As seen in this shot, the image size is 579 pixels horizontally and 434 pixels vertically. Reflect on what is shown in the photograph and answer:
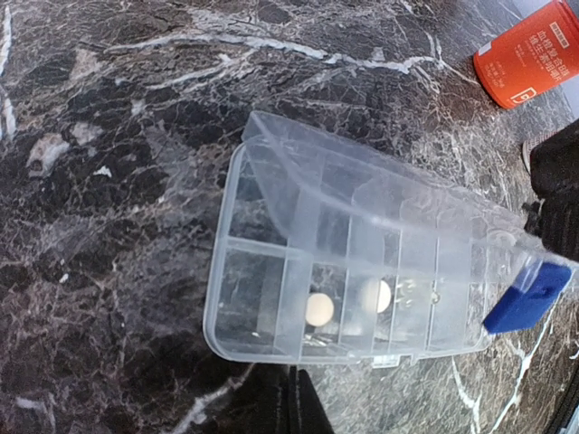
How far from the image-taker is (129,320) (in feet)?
0.27

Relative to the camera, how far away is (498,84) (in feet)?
0.56

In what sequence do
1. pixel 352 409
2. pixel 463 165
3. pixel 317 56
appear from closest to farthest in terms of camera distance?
pixel 352 409
pixel 317 56
pixel 463 165

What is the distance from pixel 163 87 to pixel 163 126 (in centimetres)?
1.6

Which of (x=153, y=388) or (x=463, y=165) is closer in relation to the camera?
(x=153, y=388)

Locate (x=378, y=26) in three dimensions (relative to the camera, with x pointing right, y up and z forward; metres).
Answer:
(0.055, 0.110, 0.149)

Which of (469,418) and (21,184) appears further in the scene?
(469,418)

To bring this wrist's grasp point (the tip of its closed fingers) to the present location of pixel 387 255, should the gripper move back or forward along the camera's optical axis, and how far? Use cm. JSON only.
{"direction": "forward", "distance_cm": 2.5}

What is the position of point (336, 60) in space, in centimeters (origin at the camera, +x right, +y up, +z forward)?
(2.5, 7.3, 13.0)

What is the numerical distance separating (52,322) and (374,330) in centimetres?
11.1

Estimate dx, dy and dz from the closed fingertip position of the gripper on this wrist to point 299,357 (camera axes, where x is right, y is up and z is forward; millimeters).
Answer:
(3, 8, 3)

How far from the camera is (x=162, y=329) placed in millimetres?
86

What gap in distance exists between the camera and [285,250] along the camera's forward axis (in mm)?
103

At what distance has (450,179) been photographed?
14.5 cm

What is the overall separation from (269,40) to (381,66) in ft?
0.20

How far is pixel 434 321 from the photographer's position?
0.406 ft

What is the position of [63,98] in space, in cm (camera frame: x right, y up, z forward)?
(-7.6, 4.2, 8.4)

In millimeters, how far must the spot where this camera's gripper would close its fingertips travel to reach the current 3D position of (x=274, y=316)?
24

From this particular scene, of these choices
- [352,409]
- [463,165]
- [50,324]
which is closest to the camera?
[50,324]

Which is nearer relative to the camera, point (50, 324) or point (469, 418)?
point (50, 324)

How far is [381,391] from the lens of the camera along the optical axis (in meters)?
0.11

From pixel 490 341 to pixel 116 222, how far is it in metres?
0.19

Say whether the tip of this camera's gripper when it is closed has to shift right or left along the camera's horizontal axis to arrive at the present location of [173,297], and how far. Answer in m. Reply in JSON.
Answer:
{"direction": "left", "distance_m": 0.036}

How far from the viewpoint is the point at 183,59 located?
0.336 feet

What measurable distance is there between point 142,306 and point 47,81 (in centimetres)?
8.6

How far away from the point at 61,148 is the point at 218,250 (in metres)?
0.06

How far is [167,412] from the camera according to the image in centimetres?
8.1
